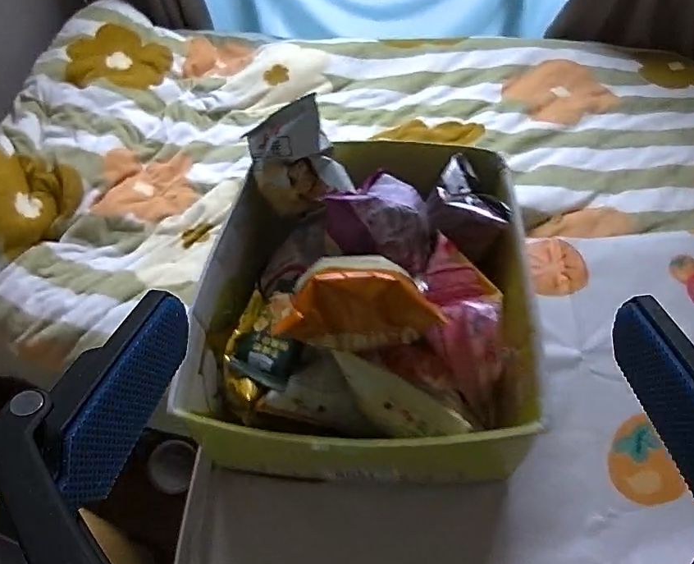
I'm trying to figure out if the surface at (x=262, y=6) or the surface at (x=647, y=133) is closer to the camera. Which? The surface at (x=647, y=133)
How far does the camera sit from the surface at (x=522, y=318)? 40.0 centimetres
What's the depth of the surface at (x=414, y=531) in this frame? 38.7 centimetres
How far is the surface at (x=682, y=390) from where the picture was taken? 8.6 centimetres
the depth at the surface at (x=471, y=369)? 39.1 centimetres
